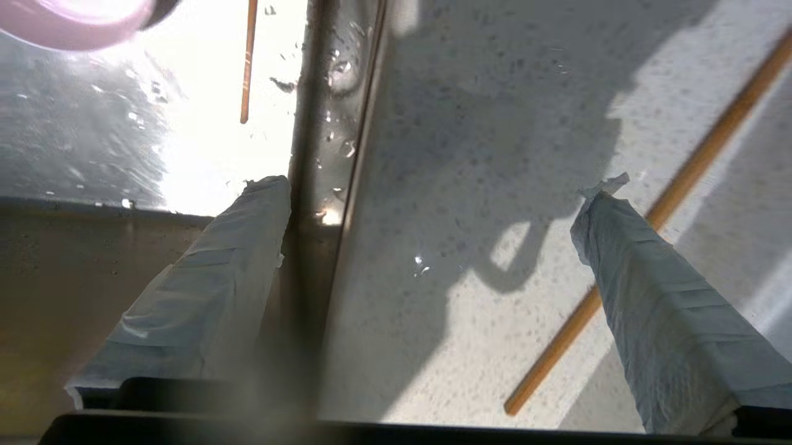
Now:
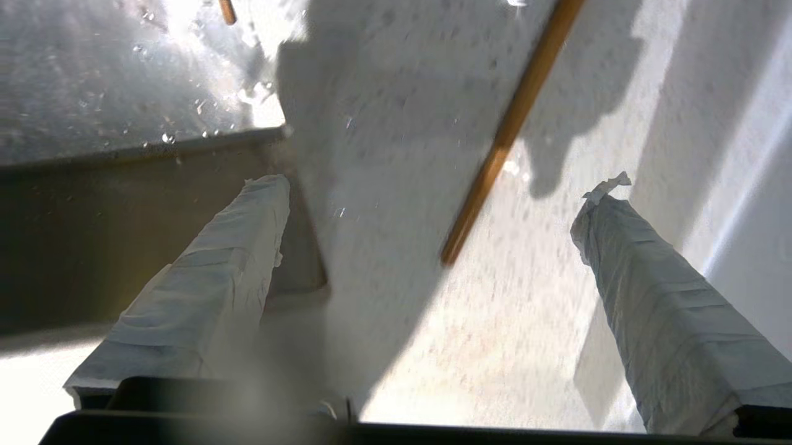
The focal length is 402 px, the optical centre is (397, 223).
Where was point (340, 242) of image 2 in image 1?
[339, 395]
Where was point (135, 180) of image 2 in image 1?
[71, 237]
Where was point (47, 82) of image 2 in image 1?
[11, 118]
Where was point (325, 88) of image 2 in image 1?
[386, 277]
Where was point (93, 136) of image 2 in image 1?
[40, 182]
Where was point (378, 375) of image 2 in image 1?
out of view
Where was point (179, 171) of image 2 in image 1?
[129, 239]
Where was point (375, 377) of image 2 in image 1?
out of view
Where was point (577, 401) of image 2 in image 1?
out of view
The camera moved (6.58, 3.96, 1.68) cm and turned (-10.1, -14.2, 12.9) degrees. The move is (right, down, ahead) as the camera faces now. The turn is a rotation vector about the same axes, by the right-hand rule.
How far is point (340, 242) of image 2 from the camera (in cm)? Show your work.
In image 1: (339, 395)
Lens distortion: small
With the camera's turn undone = (339, 395) rotated by (10.1, 14.2, -12.9) degrees = (469, 314)
Parallax in x = 469 - 340 = 129 px
Pixels from centre = 469 - 397 = 72 px
Depth = (focal length × move right - pixels from centre × move ahead) / parallax = (402 × 6.58 - 72 × 1.68) / 129 = (2645.16 - 120.96) / 129 = 2524.2 / 129 = 19.6 cm
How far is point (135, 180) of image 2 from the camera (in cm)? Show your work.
In image 1: (71, 237)
Lens distortion: small
With the camera's turn undone = (71, 237) rotated by (10.1, 14.2, -12.9) degrees = (213, 221)
Parallax in x = 213 - 135 = 78 px
Pixels from centre = 213 - 397 = -184 px
Depth = (focal length × move right - pixels from centre × move ahead) / parallax = (402 × 6.58 - (-184) × 1.68) / 78 = (2645.16 - (-309.12)) / 78 = 2954.28 / 78 = 37.9 cm
